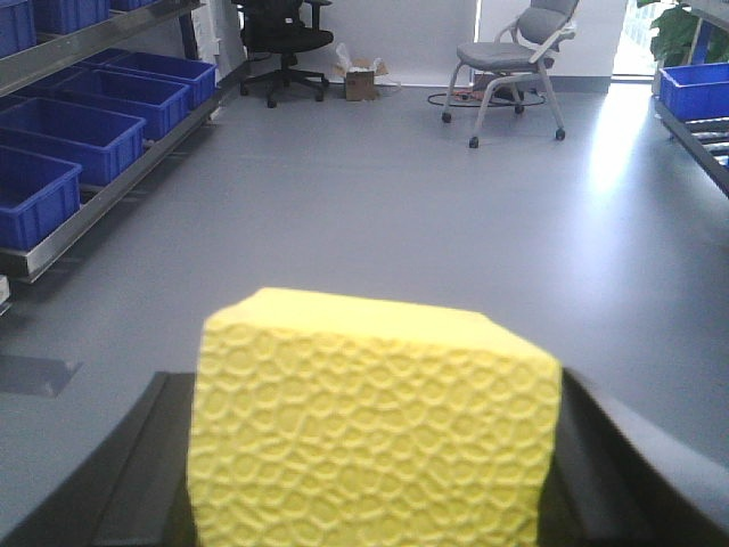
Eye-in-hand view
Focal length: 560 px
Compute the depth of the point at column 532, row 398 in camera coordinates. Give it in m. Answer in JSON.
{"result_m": 0.08}

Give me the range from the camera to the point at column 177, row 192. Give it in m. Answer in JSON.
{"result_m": 2.60}

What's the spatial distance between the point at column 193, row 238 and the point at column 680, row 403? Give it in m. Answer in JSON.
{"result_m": 1.72}

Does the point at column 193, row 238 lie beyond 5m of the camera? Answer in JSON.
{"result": false}

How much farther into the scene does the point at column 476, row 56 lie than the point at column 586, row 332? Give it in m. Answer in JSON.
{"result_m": 1.33}

